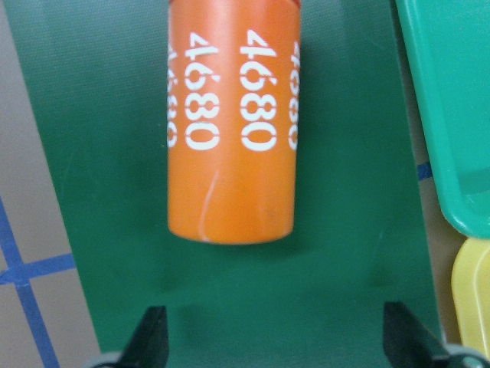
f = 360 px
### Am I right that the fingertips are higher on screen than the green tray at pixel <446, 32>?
No.

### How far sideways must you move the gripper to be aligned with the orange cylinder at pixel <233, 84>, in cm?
1.5 cm to the left or so.

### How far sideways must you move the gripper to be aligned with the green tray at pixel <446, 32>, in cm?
10.4 cm to the right or so.

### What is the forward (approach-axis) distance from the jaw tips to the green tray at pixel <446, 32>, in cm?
Close to 6.1 cm.

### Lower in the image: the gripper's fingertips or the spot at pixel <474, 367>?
In the image, the spot at pixel <474, 367> appears lower than the gripper's fingertips.

